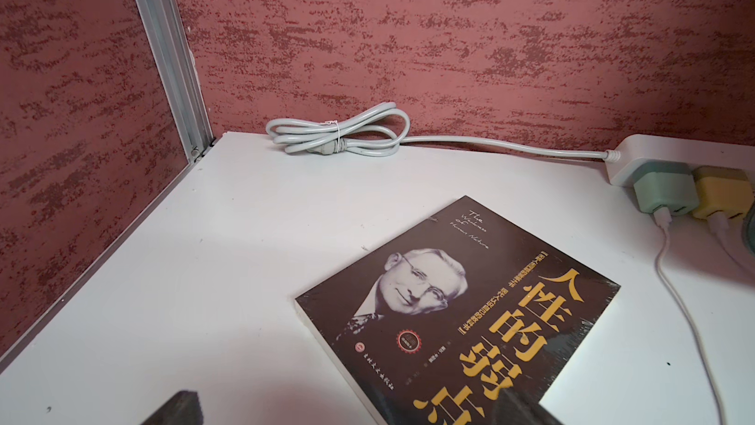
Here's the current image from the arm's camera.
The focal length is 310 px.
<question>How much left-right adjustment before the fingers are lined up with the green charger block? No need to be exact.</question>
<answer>323 mm right</answer>
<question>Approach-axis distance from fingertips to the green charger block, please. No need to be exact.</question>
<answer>241 mm</answer>
